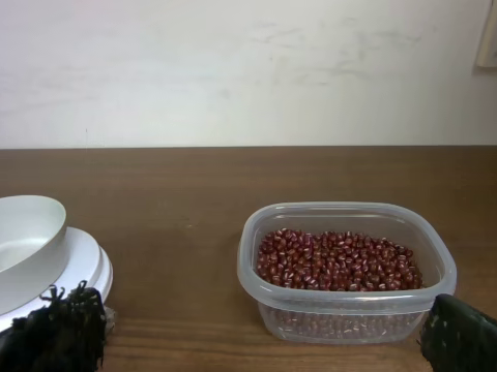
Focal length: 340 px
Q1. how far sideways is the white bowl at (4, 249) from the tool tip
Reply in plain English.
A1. About 0.253 m to the left.

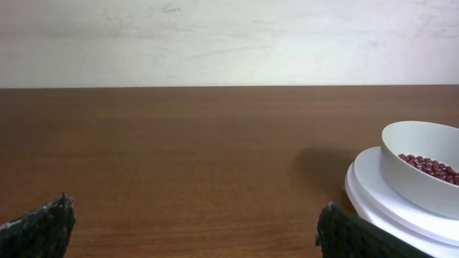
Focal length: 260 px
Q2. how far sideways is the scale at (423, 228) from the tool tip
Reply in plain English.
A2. About 0.212 m to the right.

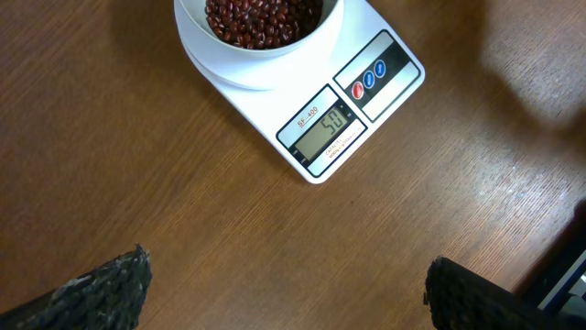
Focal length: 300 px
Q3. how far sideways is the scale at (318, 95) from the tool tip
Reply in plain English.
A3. About 0.022 m to the right.

